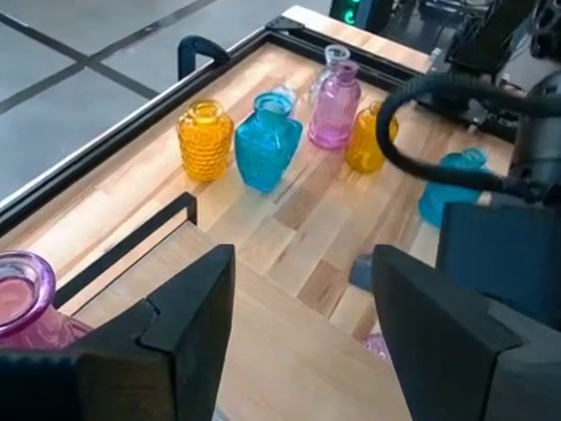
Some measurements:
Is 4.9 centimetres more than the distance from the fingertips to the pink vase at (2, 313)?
No
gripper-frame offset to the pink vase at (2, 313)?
10.2 centimetres left / 3.5 centimetres down / 2.7 centimetres forward
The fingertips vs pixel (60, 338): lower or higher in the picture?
Higher
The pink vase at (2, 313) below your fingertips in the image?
Yes
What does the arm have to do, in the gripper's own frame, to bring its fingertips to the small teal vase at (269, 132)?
1.3 centimetres left / 5.8 centimetres down / 41.3 centimetres forward
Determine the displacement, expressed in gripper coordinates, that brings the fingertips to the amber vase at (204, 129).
9.3 centimetres left / 5.8 centimetres down / 42.6 centimetres forward
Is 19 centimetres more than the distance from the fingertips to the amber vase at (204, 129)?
No
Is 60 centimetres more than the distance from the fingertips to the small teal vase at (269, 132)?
Yes
